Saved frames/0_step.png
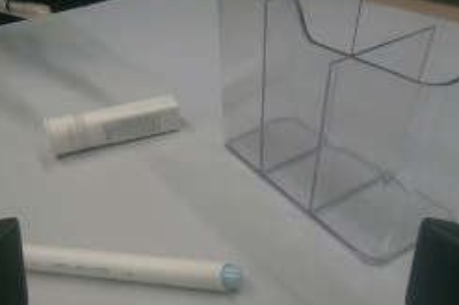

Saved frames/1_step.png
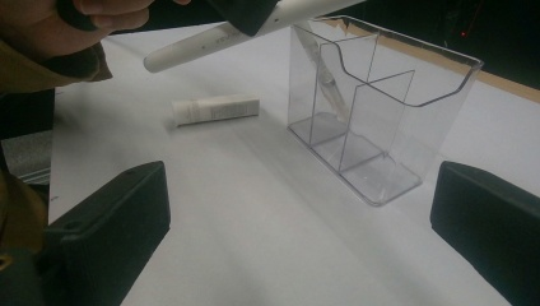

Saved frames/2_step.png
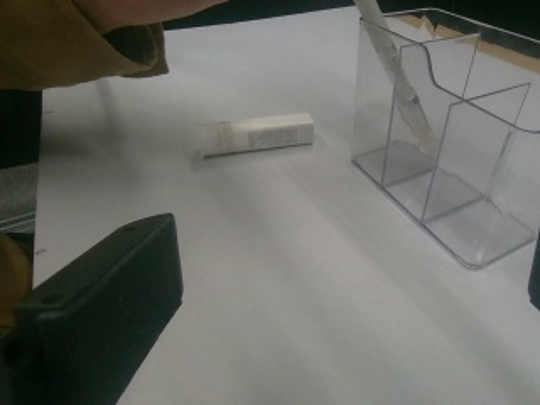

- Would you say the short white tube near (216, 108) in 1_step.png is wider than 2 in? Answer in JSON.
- {"estimate": false}
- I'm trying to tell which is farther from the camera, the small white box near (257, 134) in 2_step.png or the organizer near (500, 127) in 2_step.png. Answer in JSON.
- {"estimate": "small white box"}
